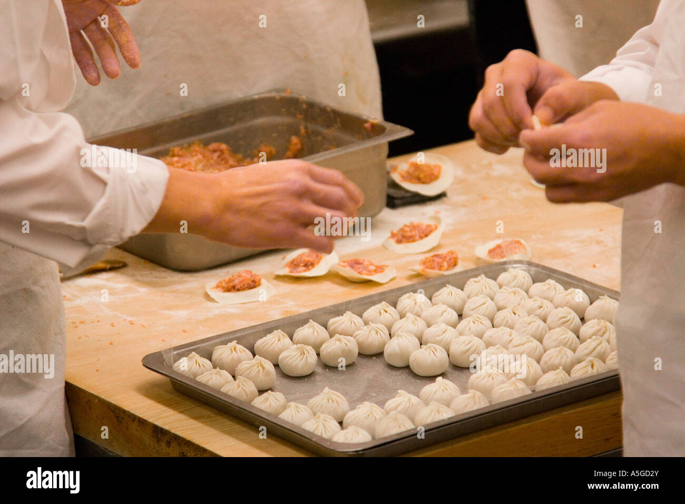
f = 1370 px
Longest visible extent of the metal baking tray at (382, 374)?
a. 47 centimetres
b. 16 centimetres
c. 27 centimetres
a
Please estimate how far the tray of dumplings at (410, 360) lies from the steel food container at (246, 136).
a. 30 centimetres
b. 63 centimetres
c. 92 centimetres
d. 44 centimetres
b
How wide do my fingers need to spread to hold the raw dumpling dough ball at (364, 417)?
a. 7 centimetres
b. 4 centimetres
b
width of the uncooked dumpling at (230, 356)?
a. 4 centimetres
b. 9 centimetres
a
